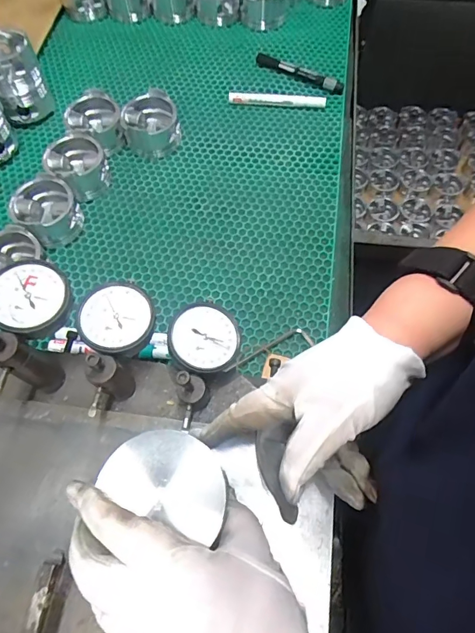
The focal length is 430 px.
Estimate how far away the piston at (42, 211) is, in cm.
54.5
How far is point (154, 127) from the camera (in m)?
0.596
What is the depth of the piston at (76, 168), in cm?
58.5
